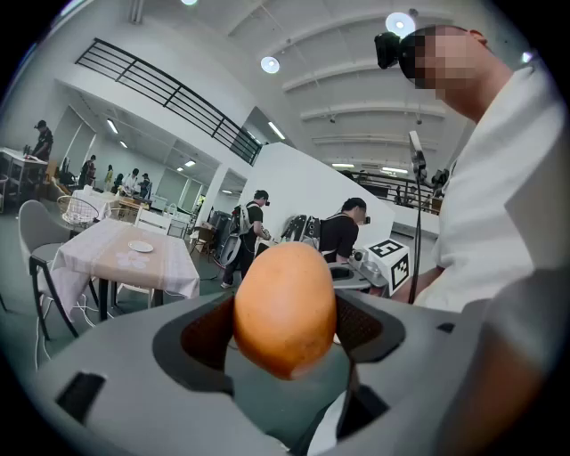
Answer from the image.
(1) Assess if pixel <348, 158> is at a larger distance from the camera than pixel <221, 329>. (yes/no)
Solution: Yes.
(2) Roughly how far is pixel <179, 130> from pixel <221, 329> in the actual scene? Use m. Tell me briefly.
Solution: Pixel <179, 130> and pixel <221, 329> are 4.09 metres apart.
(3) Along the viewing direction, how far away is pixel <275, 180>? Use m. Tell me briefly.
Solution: The distance between the lens and pixel <275, 180> is 3.37 metres.
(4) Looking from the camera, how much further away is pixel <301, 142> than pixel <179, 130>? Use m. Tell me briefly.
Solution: The depth of pixel <301, 142> exceeds that of pixel <179, 130> by 3.37 metres.
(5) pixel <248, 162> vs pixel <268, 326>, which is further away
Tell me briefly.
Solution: From the camera's viewpoint, the farther of pixel <248, 162> and pixel <268, 326> is pixel <248, 162>.
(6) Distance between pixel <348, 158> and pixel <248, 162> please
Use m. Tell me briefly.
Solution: Pixel <348, 158> and pixel <248, 162> are 5.25 metres apart.
